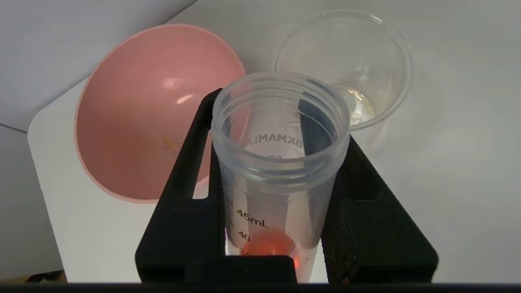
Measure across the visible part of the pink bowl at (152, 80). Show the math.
True span: about 14.7 cm
Edges: (93, 181), (200, 28)
Span in pixels = sqrt((200 - 93)^2 + (181 - 28)^2) = 187 px
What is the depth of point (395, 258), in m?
0.063
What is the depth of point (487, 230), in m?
0.234
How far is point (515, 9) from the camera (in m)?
0.280
